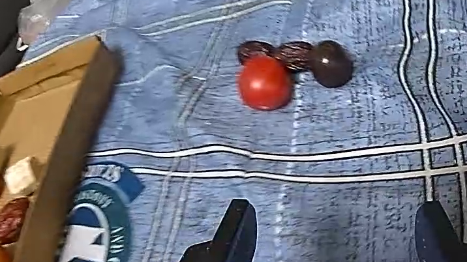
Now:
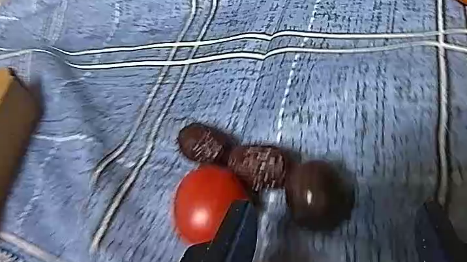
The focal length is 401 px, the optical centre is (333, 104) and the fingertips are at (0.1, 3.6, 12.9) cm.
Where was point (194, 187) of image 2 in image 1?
[251, 71]
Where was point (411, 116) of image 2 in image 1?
[387, 15]
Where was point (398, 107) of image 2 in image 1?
[379, 12]
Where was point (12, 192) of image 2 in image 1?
[102, 124]
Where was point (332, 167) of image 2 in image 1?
[337, 44]
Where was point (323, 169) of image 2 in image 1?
[333, 47]
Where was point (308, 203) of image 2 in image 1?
[325, 64]
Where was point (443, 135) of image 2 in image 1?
[407, 20]
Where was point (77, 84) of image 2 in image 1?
[151, 42]
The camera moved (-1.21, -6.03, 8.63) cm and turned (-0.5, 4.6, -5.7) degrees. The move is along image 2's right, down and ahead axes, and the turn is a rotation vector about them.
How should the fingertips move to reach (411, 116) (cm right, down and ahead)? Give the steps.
Same point in image 1: (387, 15)
Lens distortion: small
Without the rotation = (387, 15) rotated by (0.5, -4.6, 5.7) degrees = (363, 16)
Disparity in y = 16 - 116 = -100 px
Pixels from centre = 16 - 104 = -88 px
Depth = (focal length · move down - pixels from centre · move ahead) / disparity = (401 · (-6.03) - (-88) · 8.63) / (-100) = (-2418.03 - (-759.44)) / (-100) = -1658.59 / (-100) = 16.6 cm
Right of the camera = (x - centre x) · depth / focal length = (411 - 333) · 16.6 / 401 = 3.2 cm
Down from the camera = (y - centre y) · depth / focal length = (116 - 104) · 16.6 / 401 = 0.5 cm
From the fingertips = (right, down, depth) - fingertips = (3.2, 0.5, 16.6) - (0.1, 3.6, 12.9) = (3.1, -3.1, 3.7) cm
Would closing now pinch that exact spot? no
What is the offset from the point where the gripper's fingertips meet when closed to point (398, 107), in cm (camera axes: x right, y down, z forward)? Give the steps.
Same point in image 1: (379, 12)
Lens distortion: small
Without the rotation = (379, 12) rotated by (0.5, -4.6, 5.7) degrees = (356, 12)
Disparity in y = 12 - 107 = -95 px
Pixels from centre = 12 - 104 = -92 px
Depth = (focal length · move down - pixels from centre · move ahead) / disparity = (401 · (-6.03) - (-92) · 8.63) / (-95) = (-2418.03 - (-793.96)) / (-95) = -1624.07 / (-95) = 17.1 cm
Right of the camera = (x - centre x) · depth / focal length = (398 - 333) · 17.1 / 401 = 2.8 cm
Down from the camera = (y - centre y) · depth / focal length = (107 - 104) · 17.1 / 401 = 0.1 cm
From the fingertips = (right, down, depth) - fingertips = (2.8, 0.1, 17.1) - (0.1, 3.6, 12.9) = (2.7, -3.5, 4.2) cm
Would closing now pinch that exact spot? no
